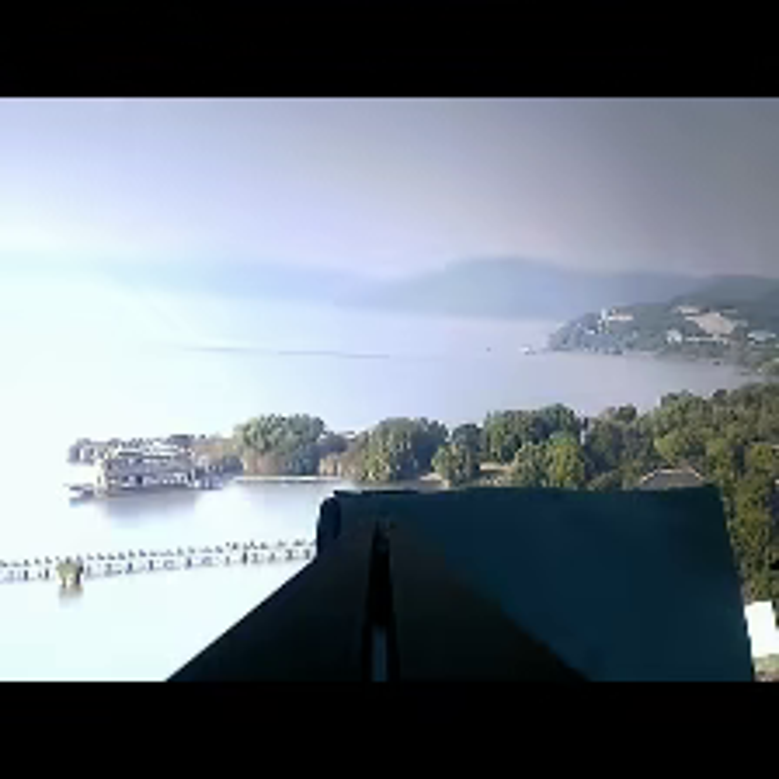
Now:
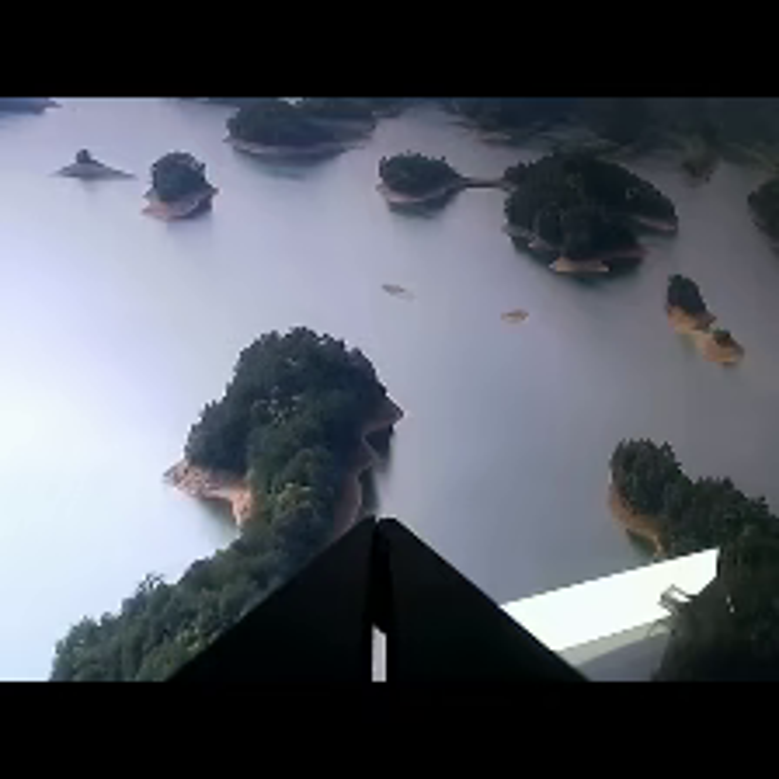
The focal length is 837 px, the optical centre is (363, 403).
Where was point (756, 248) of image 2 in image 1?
out of view
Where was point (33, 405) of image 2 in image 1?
[141, 402]
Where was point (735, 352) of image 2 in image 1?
out of view
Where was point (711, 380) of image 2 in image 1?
out of view
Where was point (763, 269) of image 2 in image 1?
out of view
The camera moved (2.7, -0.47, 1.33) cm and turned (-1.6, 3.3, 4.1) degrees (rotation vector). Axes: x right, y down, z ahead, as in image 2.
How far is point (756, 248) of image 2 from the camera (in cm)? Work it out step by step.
In image 1: out of view, so can't triangulate
Estimated depth ≈ 79.9 cm
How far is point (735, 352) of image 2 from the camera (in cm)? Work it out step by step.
In image 1: out of view, so can't triangulate
Estimated depth ≈ 74.4 cm
